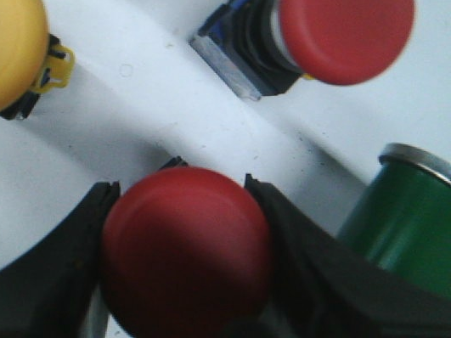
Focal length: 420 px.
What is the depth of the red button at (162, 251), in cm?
9.2
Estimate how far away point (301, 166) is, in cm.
18.7
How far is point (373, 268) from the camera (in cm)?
7.6
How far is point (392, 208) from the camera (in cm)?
12.2
